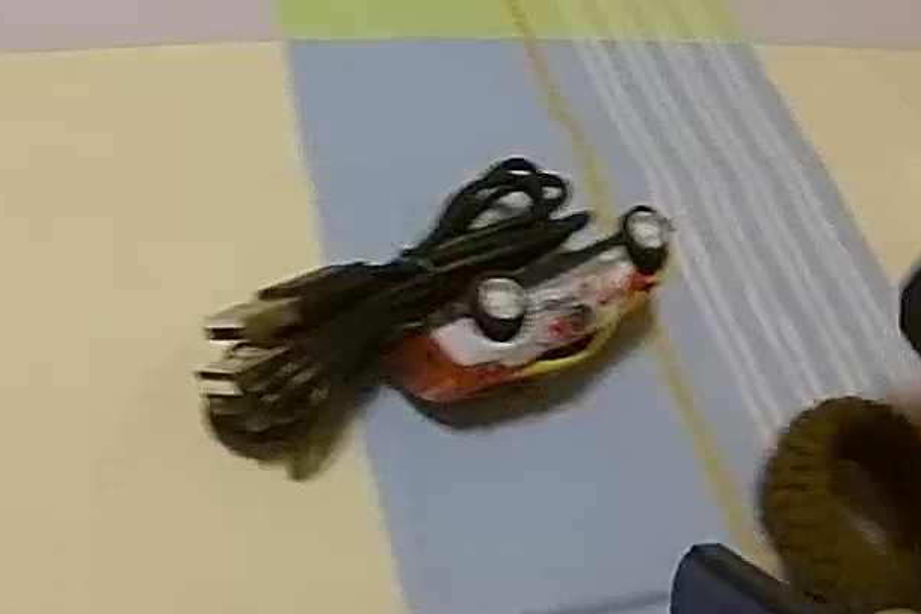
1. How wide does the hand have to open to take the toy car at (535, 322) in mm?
Best guess: 20 mm.
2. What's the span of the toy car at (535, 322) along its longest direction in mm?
Roughly 59 mm at its longest.
